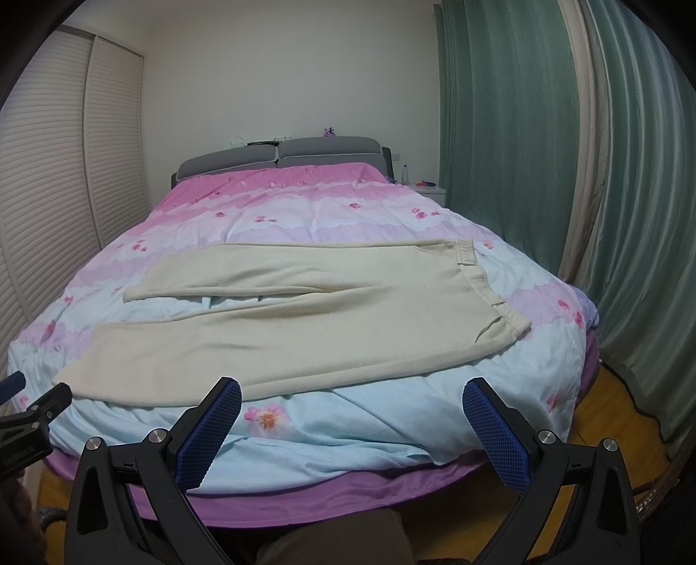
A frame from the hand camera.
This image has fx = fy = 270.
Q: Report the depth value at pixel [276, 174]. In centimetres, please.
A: 160.1 centimeters
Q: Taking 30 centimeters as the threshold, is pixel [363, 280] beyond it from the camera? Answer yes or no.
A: yes
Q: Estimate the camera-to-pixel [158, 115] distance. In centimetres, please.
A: 158.4 centimeters
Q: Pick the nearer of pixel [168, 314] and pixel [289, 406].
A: pixel [289, 406]
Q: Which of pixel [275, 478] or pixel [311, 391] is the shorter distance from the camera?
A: pixel [275, 478]
